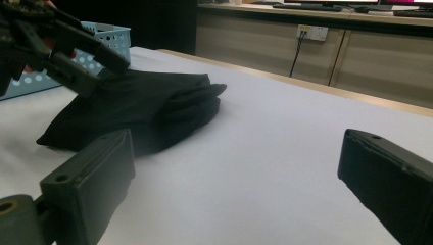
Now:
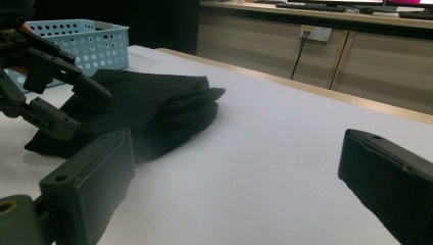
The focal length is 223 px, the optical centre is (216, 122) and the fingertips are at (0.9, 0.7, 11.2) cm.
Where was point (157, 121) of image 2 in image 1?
[162, 115]
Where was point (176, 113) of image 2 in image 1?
[180, 107]
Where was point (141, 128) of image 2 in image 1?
[148, 120]
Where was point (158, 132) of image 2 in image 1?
[164, 125]
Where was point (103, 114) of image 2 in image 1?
[110, 109]
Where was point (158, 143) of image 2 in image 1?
[164, 135]
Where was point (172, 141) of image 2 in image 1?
[176, 134]
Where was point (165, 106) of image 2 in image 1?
[171, 101]
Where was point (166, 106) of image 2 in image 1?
[171, 101]
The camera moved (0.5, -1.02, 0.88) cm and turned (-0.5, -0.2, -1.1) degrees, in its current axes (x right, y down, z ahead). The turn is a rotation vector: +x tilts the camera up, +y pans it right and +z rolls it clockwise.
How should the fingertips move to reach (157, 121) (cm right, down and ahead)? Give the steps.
Same point in image 1: (162, 115)
Lens distortion: small
With the camera's turn undone = (162, 115) rotated by (0.5, 0.2, 1.1) degrees = (163, 112)
Disparity in y = 112 − 121 = -9 px, too small to triangulate
Estimated depth ≈ 25.1 cm
Right of the camera = (x − centre x) × depth / focal length = (157 − 216) × 25.1 / 223 = -6.6 cm
Down from the camera = (y − centre y) × depth / focal length = (121 − 122) × 25.1 / 223 = -0.1 cm
From the fingertips = (right, down, depth) − fingertips = (-6.6, -0.1, 25.1) − (0.9, 0.7, 11.2) = (-7.5, -0.8, 13.9) cm
Between the fingers? no
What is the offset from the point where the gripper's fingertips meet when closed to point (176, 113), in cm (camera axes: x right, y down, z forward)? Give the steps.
Same point in image 1: (180, 107)
Lens distortion: small
With the camera's turn undone = (180, 107) rotated by (0.5, 0.2, 1.1) degrees = (181, 104)
Disparity in y = 104 − 113 = -9 px, too small to triangulate
Estimated depth ≈ 26.6 cm
Right of the camera = (x − centre x) × depth / focal length = (176 − 216) × 26.6 / 223 = -4.8 cm
Down from the camera = (y − centre y) × depth / focal length = (113 − 122) × 26.6 / 223 = -1.1 cm
From the fingertips = (right, down, depth) − fingertips = (-4.8, -1.1, 26.6) − (0.9, 0.7, 11.2) = (-5.7, -1.8, 15.4) cm
Between the fingers? no
